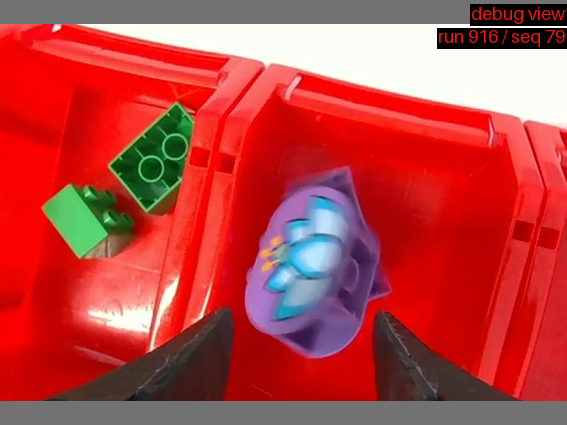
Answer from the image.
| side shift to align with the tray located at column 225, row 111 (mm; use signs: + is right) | -30 |
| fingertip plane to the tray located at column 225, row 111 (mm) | 74 |
